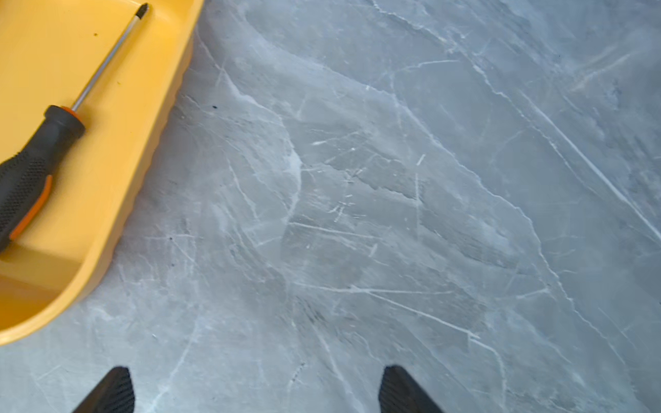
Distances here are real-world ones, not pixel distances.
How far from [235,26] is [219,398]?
25.9cm

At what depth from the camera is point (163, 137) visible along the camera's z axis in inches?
9.04

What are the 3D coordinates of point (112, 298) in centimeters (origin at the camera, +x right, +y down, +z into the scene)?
(-13.8, 5.5, 19.7)

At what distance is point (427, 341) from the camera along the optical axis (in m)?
0.263

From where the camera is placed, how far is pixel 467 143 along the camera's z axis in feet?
1.037

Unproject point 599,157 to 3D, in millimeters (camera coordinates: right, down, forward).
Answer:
(233, -43, 357)

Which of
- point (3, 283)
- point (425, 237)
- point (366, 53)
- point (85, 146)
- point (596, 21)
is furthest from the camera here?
point (596, 21)

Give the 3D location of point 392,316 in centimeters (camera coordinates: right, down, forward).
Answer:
(4.0, 7.2, 25.8)

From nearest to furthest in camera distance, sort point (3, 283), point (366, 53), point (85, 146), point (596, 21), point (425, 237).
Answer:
point (3, 283)
point (85, 146)
point (425, 237)
point (366, 53)
point (596, 21)

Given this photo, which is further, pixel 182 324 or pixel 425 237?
pixel 425 237

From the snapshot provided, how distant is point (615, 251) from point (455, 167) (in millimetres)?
147

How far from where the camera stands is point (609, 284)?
32.5 centimetres

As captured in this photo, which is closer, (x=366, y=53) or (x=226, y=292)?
(x=226, y=292)

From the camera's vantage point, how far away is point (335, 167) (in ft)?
0.886

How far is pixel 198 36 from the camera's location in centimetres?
25.7

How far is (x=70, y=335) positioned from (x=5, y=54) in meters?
0.188

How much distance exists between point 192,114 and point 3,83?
0.130 meters

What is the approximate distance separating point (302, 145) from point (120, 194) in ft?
0.467

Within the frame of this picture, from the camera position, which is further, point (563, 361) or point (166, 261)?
point (563, 361)

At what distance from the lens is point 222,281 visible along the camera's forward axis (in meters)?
0.223

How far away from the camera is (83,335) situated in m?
0.188

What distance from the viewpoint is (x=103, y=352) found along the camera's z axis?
0.190m

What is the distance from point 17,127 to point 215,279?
0.541 ft
